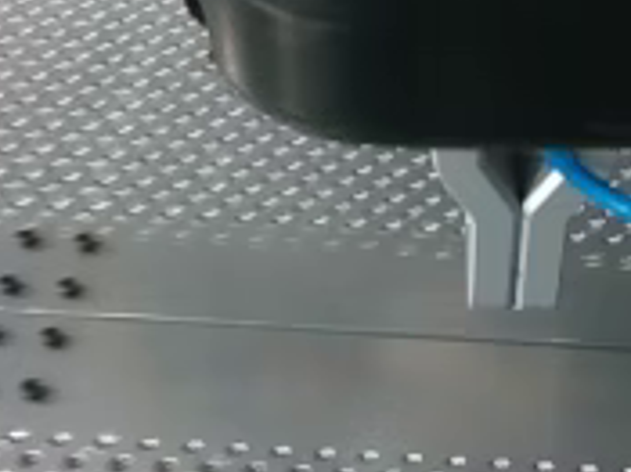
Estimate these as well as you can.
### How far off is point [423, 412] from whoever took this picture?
51.3 cm

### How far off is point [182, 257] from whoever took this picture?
58.1 cm

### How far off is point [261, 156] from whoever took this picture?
62.8 cm

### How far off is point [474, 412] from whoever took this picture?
51.1 cm

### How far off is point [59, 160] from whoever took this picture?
63.2 cm

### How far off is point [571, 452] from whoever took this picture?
49.5 cm

